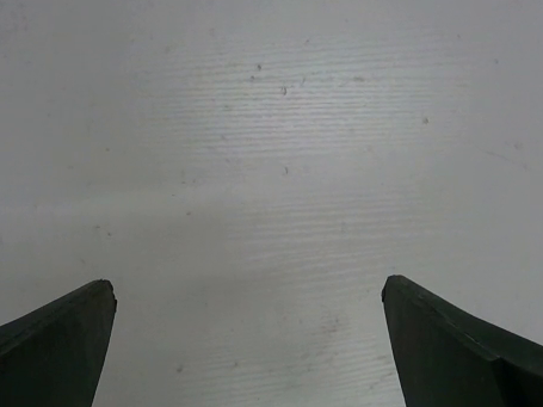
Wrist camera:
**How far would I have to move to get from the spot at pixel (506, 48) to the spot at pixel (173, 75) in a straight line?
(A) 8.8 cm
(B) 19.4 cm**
(B)

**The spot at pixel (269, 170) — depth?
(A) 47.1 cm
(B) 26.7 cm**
(B)

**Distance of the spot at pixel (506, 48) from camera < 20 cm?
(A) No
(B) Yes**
(A)

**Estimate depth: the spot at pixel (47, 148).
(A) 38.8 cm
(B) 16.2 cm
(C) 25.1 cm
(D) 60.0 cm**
(C)

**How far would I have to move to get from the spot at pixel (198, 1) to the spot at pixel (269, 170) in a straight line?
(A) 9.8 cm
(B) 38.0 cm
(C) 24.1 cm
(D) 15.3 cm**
(A)

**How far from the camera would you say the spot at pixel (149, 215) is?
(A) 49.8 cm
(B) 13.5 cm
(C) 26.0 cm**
(C)

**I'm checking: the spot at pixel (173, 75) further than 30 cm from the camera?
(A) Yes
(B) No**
(B)

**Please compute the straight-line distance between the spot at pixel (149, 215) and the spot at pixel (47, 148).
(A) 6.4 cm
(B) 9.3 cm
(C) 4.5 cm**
(A)

